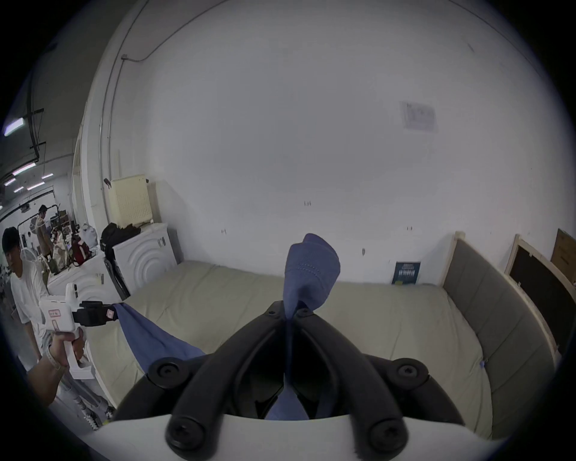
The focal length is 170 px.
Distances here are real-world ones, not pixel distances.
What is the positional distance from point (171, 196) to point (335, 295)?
1568mm

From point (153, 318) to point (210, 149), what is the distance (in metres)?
1.154

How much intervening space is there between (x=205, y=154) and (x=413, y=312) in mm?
1633

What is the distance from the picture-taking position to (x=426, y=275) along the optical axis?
0.860m

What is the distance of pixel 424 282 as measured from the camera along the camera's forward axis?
34.44 inches

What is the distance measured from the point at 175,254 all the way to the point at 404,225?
204.0cm

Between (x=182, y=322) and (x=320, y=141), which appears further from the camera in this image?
(x=320, y=141)

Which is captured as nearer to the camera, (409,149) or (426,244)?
(409,149)

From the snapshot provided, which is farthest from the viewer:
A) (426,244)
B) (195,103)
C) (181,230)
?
(181,230)

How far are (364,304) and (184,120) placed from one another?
1.819m

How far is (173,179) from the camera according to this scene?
125.4cm

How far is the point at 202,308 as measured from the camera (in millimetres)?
793

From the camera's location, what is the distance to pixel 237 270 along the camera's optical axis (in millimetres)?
1203

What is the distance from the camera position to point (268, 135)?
0.913 m

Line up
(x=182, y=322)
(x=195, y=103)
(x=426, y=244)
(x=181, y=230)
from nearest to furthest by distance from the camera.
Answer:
(x=182, y=322)
(x=426, y=244)
(x=195, y=103)
(x=181, y=230)

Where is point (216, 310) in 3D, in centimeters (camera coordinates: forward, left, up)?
(78.9, 38.0, -42.0)

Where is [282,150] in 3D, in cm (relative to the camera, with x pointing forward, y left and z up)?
(91.7, 3.2, 46.6)

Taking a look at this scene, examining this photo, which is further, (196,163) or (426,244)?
(196,163)

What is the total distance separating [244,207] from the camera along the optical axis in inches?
43.72

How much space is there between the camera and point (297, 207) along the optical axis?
100.2 cm

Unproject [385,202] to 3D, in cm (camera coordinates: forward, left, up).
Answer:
(83.3, -53.2, 15.7)

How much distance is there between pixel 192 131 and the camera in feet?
3.457

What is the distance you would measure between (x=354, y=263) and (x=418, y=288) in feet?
1.502
